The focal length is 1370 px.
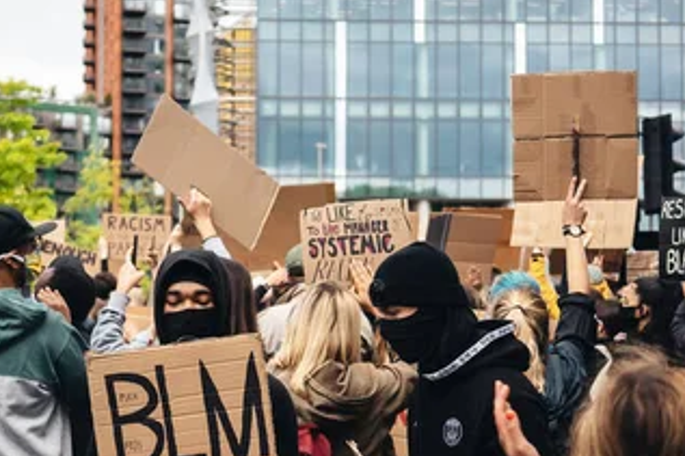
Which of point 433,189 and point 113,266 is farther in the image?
point 433,189

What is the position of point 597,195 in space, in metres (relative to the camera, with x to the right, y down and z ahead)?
(1.81, -0.23, 9.81)

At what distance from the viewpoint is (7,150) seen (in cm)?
5040

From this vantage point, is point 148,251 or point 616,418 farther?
point 148,251

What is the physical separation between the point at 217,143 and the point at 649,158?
5390mm

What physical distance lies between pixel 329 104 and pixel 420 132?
4548mm

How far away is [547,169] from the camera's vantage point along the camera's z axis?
9.72m

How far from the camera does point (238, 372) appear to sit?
13.3ft

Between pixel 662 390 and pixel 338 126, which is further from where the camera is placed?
pixel 338 126

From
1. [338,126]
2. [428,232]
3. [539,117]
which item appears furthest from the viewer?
[338,126]

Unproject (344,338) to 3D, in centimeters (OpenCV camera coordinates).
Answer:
(1, 40, 491)

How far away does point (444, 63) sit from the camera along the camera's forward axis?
65.4 m

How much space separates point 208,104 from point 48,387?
2563 inches

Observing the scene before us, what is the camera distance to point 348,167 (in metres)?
64.9

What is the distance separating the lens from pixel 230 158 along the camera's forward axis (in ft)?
28.6

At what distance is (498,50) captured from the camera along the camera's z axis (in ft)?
216

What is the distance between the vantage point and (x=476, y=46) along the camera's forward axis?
6577 centimetres

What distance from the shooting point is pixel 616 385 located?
8.69 feet

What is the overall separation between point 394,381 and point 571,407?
1.09 meters

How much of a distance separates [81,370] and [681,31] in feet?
215

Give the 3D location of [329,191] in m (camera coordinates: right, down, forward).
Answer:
(-0.11, -0.30, 11.05)

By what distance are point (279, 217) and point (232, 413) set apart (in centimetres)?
764

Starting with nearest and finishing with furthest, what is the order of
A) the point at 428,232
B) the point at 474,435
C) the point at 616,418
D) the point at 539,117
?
the point at 616,418 → the point at 474,435 → the point at 539,117 → the point at 428,232
